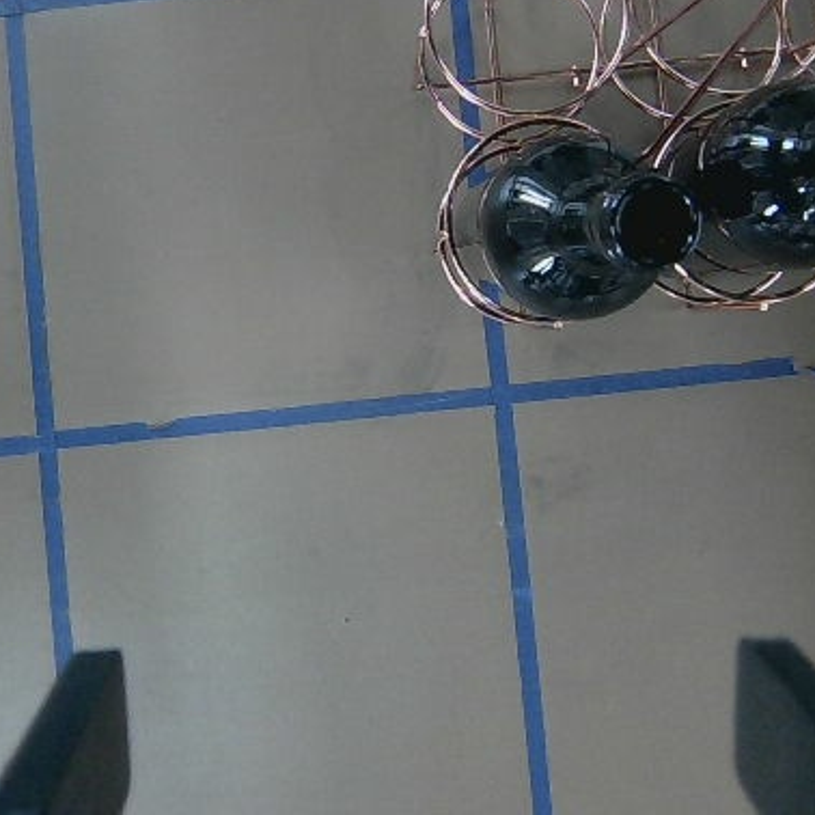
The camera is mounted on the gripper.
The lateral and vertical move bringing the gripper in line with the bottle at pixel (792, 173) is 14.3 centimeters right and 7.9 centimeters up.
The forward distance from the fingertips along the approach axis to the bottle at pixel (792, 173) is 20.3 centimeters.
